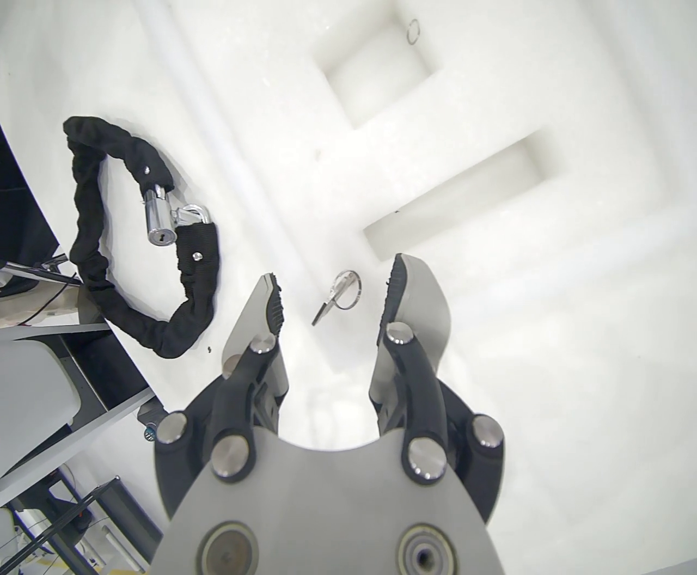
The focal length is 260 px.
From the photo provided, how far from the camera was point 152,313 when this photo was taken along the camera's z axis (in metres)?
0.274

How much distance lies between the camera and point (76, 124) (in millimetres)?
205

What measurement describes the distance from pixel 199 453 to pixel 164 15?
9.09 inches

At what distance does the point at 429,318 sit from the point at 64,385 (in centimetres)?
56.2

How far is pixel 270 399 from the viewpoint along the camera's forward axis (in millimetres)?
80

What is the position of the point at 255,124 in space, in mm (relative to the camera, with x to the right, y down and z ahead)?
(-48, -89, 148)

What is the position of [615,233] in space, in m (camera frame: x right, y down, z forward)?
(0.130, -0.021, 0.110)

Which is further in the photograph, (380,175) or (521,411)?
(521,411)

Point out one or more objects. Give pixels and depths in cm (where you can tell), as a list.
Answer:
- key [327,303]
- silver lock cylinder [157,218]: 19.4 cm
- thin ring [349,287]

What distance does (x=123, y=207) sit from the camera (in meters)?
0.250

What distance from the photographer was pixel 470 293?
136 mm

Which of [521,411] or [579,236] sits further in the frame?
[521,411]

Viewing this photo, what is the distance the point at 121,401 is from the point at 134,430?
1.169 metres

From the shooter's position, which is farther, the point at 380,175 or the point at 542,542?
the point at 542,542

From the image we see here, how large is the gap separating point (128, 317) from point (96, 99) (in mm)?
215

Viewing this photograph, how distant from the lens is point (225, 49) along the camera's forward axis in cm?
14.3

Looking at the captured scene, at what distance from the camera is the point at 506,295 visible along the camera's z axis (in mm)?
131

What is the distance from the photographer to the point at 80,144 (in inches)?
8.78
